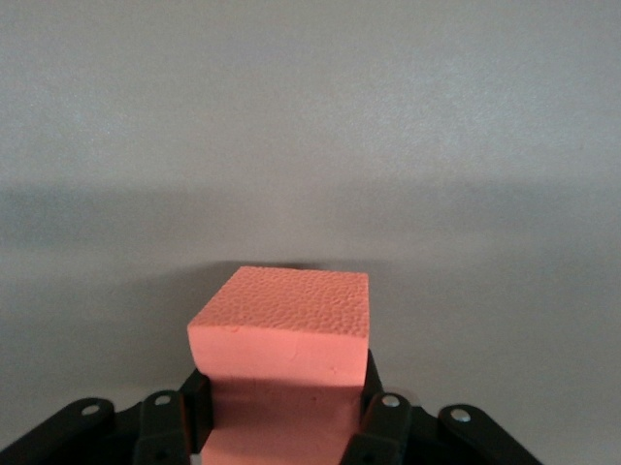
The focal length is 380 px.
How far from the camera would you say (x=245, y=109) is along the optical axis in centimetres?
19.4

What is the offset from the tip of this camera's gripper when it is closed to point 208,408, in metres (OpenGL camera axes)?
(-0.027, 0.001, 0.031)

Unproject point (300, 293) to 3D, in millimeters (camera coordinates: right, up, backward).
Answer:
(-5, -22, -149)

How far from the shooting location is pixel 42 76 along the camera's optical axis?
180 millimetres

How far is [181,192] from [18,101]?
87 mm

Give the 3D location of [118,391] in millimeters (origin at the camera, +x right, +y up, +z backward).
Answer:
(-112, -89, -214)

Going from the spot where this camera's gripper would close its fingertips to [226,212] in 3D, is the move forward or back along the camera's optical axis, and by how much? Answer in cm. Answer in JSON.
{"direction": "forward", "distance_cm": 3.8}

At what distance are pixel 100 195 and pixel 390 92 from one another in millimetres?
162

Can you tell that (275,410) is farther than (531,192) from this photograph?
No

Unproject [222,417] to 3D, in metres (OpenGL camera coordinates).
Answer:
(-0.032, -0.064, -0.132)

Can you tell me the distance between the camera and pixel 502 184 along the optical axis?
21.8cm

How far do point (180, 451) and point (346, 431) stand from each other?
62mm

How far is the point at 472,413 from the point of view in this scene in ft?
0.35

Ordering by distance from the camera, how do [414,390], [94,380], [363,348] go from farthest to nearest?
[414,390]
[94,380]
[363,348]

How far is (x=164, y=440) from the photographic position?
0.292 feet

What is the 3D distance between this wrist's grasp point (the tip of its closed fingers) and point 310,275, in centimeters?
4.6

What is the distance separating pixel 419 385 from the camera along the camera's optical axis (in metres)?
0.24

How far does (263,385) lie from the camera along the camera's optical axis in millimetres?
125

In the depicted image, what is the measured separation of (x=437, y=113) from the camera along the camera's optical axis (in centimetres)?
20.6

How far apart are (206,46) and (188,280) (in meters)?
0.12

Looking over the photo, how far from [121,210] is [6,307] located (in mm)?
81

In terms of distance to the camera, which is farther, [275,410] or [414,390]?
[414,390]

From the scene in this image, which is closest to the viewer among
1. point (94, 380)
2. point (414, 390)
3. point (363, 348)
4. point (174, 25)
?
point (363, 348)

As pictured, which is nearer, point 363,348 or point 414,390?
point 363,348

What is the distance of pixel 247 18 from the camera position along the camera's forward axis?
7.33 inches

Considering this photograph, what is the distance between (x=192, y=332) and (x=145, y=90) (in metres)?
0.13

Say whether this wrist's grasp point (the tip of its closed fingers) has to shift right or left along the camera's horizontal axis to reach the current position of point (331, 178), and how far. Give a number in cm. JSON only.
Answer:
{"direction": "right", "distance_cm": 2.0}
